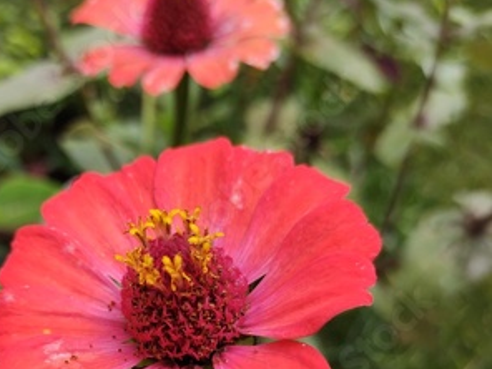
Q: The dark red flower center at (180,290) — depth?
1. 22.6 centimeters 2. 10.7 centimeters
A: 1
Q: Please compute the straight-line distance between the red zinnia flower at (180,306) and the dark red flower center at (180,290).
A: 0.4 centimeters
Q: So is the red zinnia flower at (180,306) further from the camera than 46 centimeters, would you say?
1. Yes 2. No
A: 2
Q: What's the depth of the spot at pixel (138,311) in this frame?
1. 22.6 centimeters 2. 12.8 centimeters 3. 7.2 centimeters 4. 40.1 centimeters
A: 1
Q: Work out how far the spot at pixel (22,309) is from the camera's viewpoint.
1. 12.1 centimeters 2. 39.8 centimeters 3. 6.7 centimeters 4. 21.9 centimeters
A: 4
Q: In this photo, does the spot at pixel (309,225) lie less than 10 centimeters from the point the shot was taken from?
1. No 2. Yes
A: 1
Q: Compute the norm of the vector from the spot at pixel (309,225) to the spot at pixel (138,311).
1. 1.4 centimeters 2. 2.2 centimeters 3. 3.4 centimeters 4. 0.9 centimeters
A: 3
